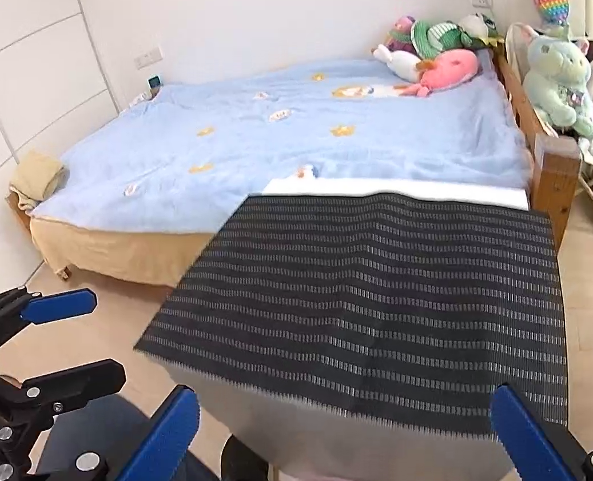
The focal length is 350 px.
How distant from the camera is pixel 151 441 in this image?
2.98 inches

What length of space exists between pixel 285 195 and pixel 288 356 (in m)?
0.285

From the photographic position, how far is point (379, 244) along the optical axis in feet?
1.248

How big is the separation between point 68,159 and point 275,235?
145.1cm

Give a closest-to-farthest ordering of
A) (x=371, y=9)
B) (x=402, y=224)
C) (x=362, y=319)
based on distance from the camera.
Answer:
1. (x=362, y=319)
2. (x=402, y=224)
3. (x=371, y=9)

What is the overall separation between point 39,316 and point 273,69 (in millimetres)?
1766

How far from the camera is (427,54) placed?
1138 mm

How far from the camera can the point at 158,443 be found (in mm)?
78

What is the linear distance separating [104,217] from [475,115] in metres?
1.040

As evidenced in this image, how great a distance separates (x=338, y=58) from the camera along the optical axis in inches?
60.09

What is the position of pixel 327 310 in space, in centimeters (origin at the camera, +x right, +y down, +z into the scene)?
(3.0, 6.6, 32.9)

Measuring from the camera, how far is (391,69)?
123.4 centimetres

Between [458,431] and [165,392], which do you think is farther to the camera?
[165,392]

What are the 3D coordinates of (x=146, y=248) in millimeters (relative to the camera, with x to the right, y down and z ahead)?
(-414, 12, 911)

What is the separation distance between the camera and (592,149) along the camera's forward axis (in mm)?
811

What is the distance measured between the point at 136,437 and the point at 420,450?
265mm

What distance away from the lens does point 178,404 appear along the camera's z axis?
0.094m

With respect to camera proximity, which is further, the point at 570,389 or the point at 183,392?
the point at 570,389

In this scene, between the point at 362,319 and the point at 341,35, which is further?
the point at 341,35

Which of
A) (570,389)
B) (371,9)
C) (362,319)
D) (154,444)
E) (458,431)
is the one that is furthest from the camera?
(371,9)

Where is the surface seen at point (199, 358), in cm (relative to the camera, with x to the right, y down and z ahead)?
(-9.8, 11.3, 32.6)

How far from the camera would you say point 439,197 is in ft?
1.428

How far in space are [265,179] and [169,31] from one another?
166.4cm
